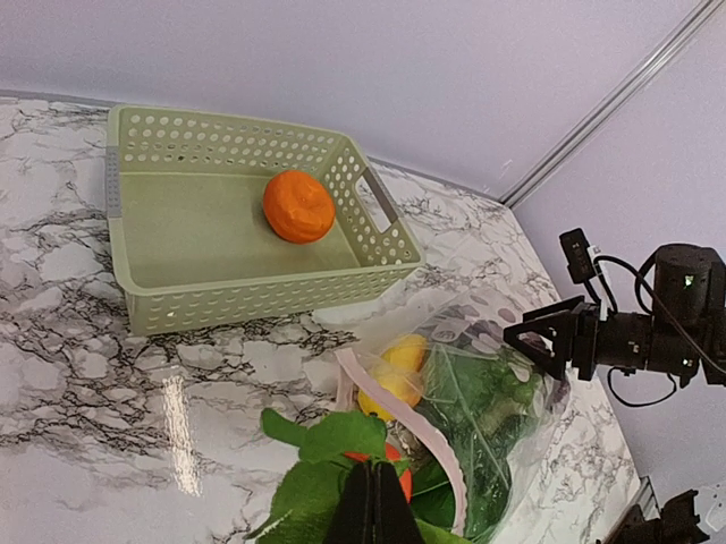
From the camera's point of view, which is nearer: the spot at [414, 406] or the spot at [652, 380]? The spot at [414, 406]
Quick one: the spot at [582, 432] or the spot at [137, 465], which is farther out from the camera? The spot at [582, 432]
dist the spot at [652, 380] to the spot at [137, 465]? 83.9 cm
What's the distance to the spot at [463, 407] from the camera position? 29.8 cm
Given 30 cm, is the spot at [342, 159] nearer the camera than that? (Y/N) N
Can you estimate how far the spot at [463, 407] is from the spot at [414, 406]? 4.1 cm
